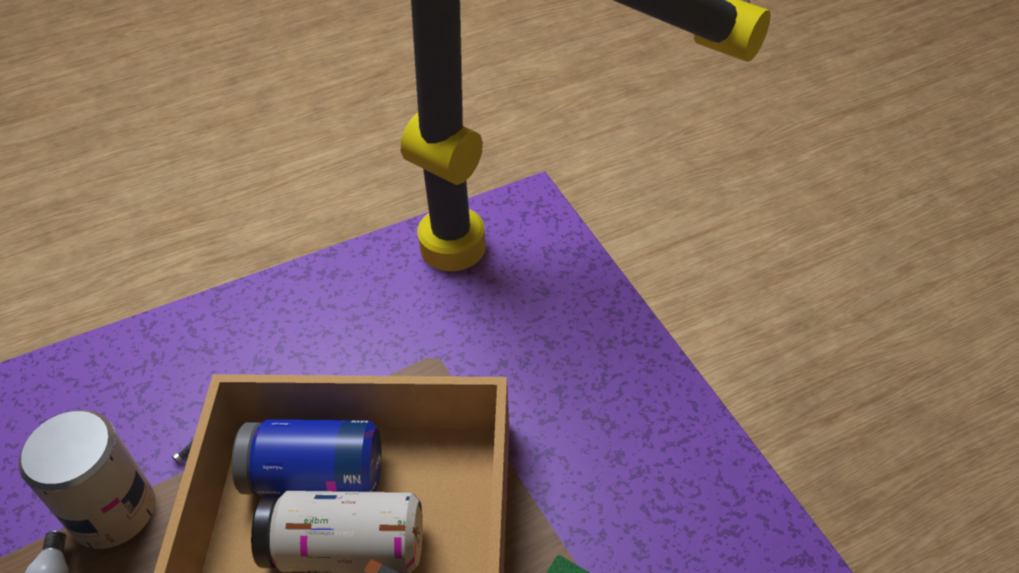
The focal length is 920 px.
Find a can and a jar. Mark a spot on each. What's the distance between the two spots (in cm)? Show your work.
Can: pixel (87, 478), depth ≈ 71.2 cm
Jar: pixel (306, 457), depth ≈ 76.5 cm
Difference in the image plane ≈ 15.8 cm
Depth difference = 76.5 - 71.2 = 5.3 cm
Distance = sqrt(difference in the image plane^2 + depth difference^2) = sqrt(15.8^2 + 5.3^2) = 16.7 cm
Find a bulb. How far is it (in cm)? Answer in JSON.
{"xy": [51, 555], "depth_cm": 75.6}
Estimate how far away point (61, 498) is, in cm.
71.6
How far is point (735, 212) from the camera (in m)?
1.973
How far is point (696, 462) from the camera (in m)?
0.826
